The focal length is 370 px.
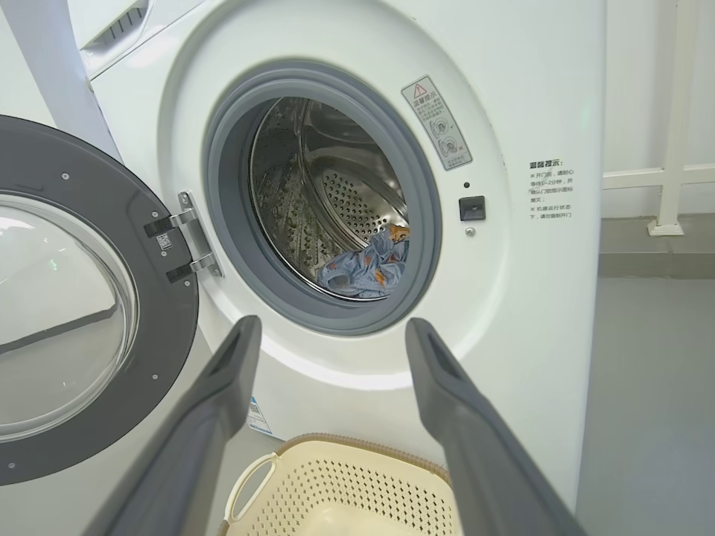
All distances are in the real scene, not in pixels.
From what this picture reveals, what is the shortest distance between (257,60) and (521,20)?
25.0 centimetres

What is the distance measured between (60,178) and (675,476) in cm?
91.8

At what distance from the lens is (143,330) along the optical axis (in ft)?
1.63

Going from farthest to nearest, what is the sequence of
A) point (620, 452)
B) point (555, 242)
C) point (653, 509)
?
1. point (620, 452)
2. point (653, 509)
3. point (555, 242)

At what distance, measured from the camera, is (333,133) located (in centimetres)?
71.7

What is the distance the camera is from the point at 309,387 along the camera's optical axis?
1.845ft

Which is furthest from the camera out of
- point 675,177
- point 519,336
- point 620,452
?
point 675,177

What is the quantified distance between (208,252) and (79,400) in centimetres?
26.8

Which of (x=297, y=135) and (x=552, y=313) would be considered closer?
(x=552, y=313)

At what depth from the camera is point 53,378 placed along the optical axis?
42.8cm

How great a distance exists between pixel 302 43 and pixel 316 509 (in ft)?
2.08

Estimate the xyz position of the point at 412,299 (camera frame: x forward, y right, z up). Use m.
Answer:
(0.424, 0.062, -0.036)

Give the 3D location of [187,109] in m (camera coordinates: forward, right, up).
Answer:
(0.443, -0.216, 0.202)

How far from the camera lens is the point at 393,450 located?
509mm

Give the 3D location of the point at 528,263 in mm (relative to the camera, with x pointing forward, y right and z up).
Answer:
(332, 148, 4)

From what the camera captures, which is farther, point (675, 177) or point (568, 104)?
point (675, 177)

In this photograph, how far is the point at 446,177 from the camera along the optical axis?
0.35 m

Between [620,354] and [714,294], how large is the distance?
327mm

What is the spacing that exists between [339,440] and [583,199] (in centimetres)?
43.1

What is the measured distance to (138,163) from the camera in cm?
50.1

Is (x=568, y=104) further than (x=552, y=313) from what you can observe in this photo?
No

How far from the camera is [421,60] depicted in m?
0.31

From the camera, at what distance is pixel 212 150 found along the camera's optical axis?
0.46 metres
